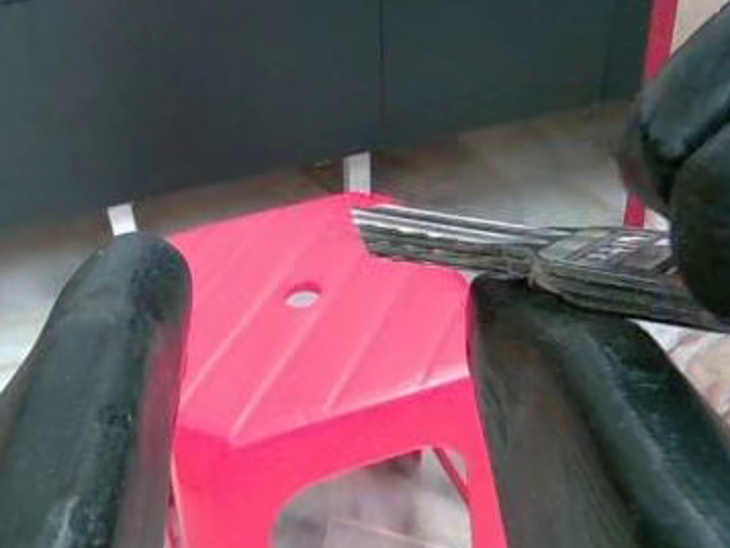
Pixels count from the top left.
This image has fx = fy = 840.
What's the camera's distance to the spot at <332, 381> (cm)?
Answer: 60.6 cm.
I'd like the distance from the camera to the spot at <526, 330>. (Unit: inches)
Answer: 3.3 in.
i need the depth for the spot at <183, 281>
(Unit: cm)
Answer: 9.6 cm.
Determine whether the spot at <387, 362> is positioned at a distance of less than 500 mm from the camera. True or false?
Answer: False.
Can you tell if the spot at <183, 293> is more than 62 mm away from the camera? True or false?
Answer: True.
